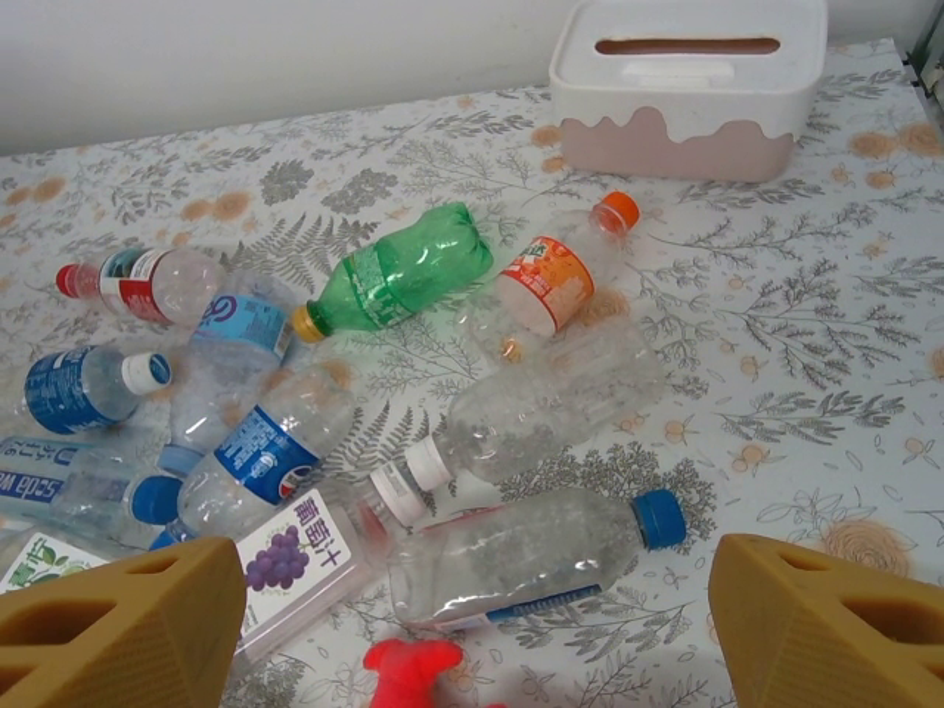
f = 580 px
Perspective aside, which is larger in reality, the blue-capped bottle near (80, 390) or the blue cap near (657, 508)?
the blue-capped bottle

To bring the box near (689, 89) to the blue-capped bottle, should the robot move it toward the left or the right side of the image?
left

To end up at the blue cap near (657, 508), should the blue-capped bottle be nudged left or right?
right

